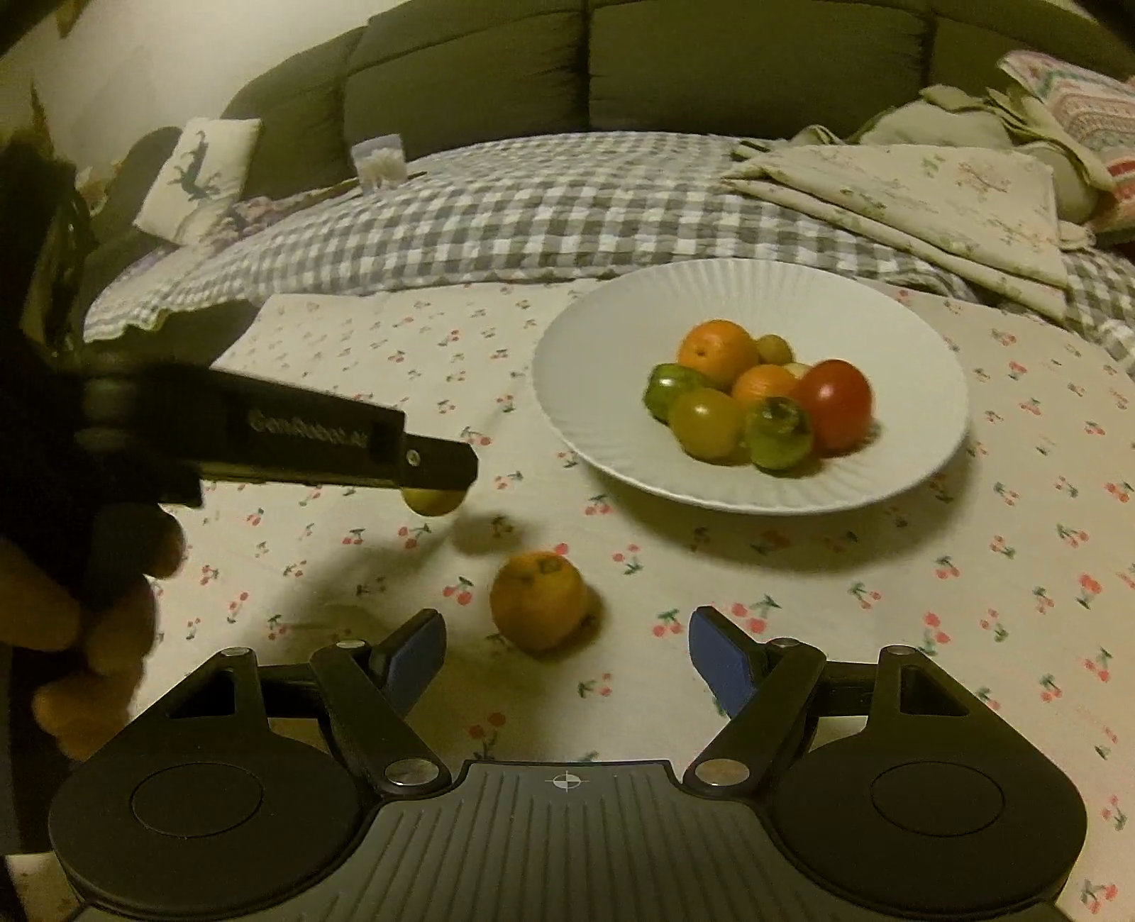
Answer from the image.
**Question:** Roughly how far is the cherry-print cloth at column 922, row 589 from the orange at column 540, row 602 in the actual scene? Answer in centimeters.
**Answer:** 14.7

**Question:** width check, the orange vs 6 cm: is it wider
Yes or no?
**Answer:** No.

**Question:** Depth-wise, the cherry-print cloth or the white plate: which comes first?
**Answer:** cherry-print cloth

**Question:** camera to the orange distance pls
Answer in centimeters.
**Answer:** 17.4

